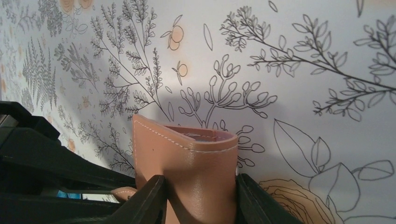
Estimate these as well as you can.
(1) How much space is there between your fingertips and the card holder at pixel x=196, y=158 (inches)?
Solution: 1.1 in from the fingertips.
